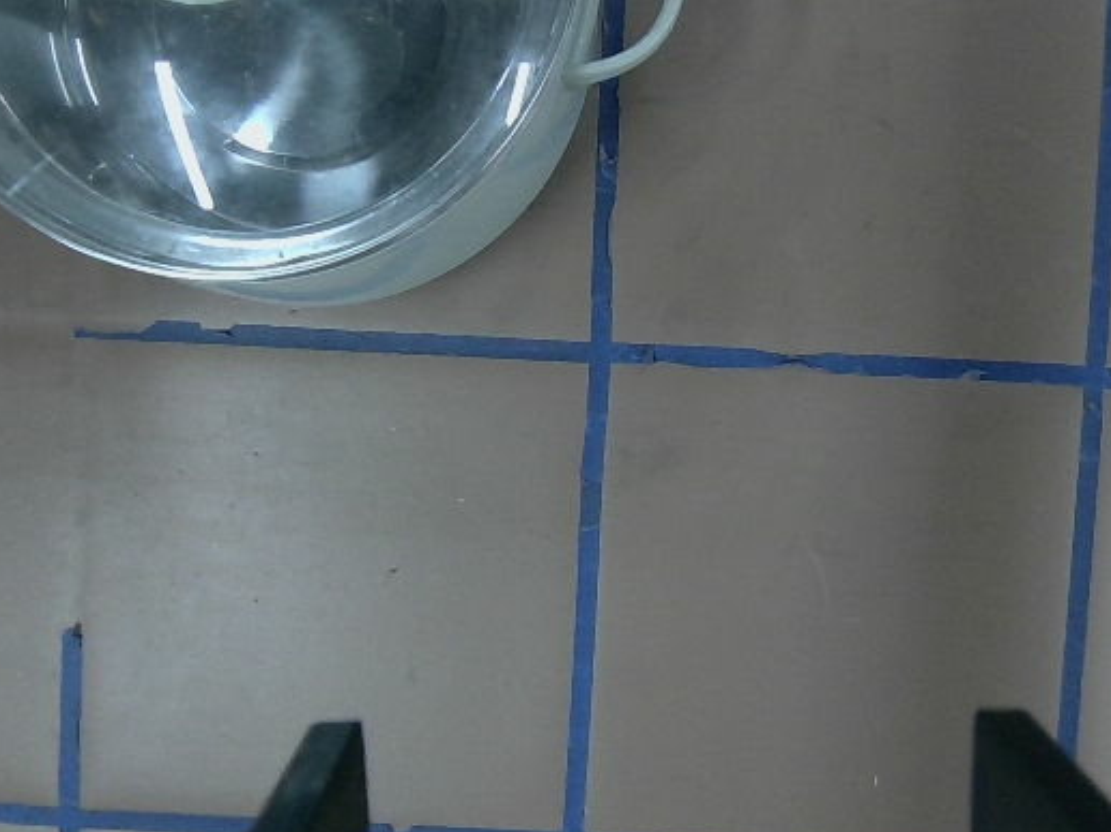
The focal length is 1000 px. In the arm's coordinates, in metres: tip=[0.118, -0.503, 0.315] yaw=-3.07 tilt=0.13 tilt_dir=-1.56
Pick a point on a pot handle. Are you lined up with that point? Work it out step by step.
Pot handle: pixel (581, 74)
Going straight down, the gripper lands at: (612, 512)
Offset right in the image: about -0.011 m
Offset up in the image: about 0.174 m
Image right, in the arm's axes = (cos(yaw), sin(yaw)) = (cos(-3.07), sin(-3.07)) = (-0.997, -0.072)
Image up, in the arm's axes = (-sin(yaw), cos(yaw)) = (0.072, -0.997)
Move = offset right * image right + offset up * image up = -0.011 * (-0.997, -0.072) + 0.174 * (0.072, -0.997) = (0.023, -0.173) m
Target = tip + move = (0.118, -0.503) + (0.023, -0.173) = (0.141, -0.676) m
Distance to move = sqrt(0.023^2 + (-0.173)^2) = 0.175 m
Lined up (within 0.02 m)? 0.175 >= 0.02, so no
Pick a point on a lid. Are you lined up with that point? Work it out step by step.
Lid: pixel (220, 69)
Going straight down, the gripper lands at: (612, 512)
Offset right in the image: about -0.152 m
Offset up in the image: about 0.185 m
Image right, in the arm's axes = (cos(yaw), sin(yaw)) = (cos(-3.07), sin(-3.07)) = (-0.997, -0.072)
Image up, in the arm's axes = (-sin(yaw), cos(yaw)) = (0.072, -0.997)
Move = offset right * image right + offset up * image up = -0.152 * (-0.997, -0.072) + 0.185 * (0.072, -0.997) = (0.165, -0.174) m
Target = tip + move = (0.118, -0.503) + (0.165, -0.174) = (0.283, -0.677) m
Distance to move = sqrt(0.165^2 + (-0.174)^2) = 0.240 m
Lined up (within 0.02 m)? 0.240 >= 0.02, so no
